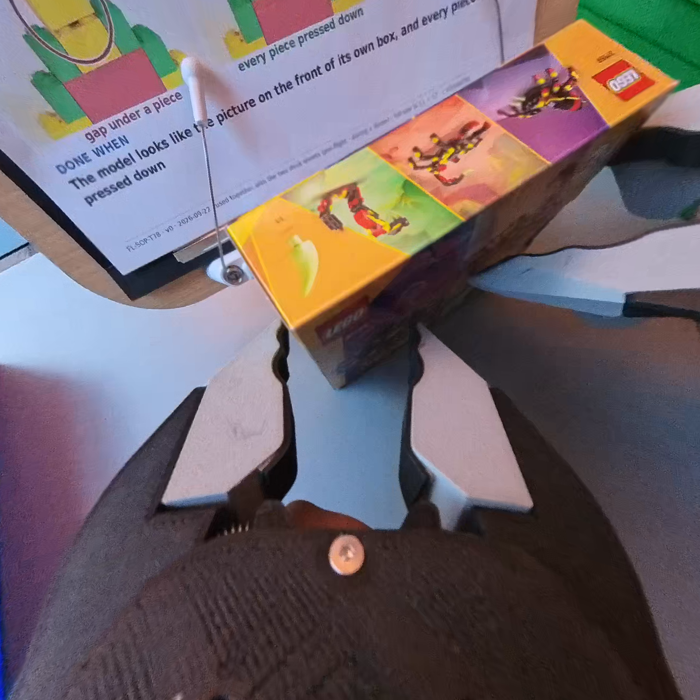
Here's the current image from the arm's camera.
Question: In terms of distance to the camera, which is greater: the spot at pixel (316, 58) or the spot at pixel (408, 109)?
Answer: spot at pixel (408, 109)

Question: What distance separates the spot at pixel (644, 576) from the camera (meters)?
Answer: 0.168

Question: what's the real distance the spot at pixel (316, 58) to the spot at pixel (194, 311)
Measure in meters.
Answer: 0.194

